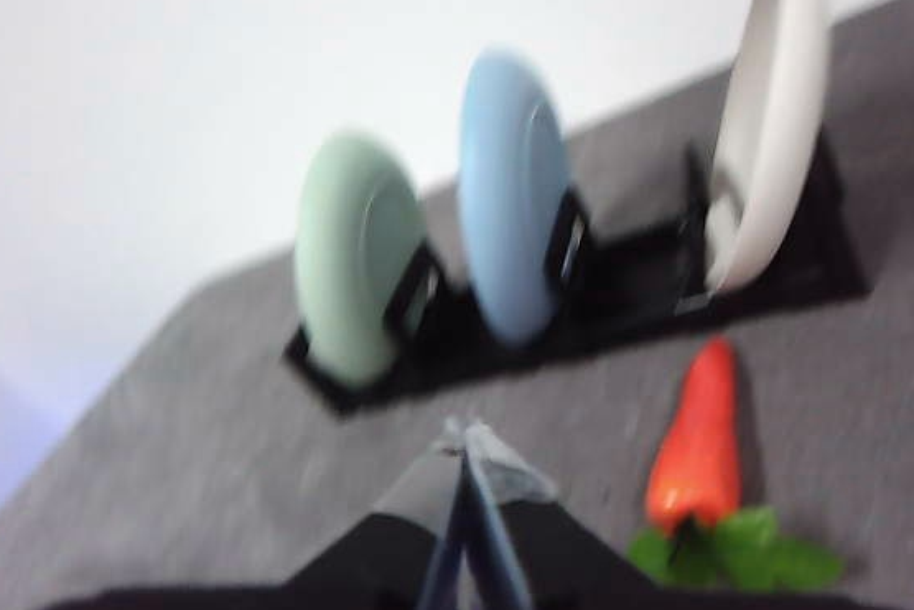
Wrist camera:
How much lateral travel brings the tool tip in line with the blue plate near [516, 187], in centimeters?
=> Right: 3.0 centimeters
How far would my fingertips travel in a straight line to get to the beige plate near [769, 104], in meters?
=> 0.281 meters
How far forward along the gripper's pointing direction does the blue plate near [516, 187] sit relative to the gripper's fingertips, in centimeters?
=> 30.7 centimeters
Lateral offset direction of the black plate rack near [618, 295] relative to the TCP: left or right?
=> Right
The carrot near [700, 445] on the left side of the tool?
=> No
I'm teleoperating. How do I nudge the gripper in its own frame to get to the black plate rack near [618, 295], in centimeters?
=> Right: 10.9 centimeters, down: 11.4 centimeters, forward: 37.5 centimeters
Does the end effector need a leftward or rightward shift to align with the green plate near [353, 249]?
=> Left
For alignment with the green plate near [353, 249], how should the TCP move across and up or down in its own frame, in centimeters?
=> Left: 7.1 centimeters, down: 6.9 centimeters
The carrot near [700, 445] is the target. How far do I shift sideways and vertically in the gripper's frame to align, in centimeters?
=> Right: 11.2 centimeters, down: 12.0 centimeters
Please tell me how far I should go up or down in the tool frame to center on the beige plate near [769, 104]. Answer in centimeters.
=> Up: 3.2 centimeters
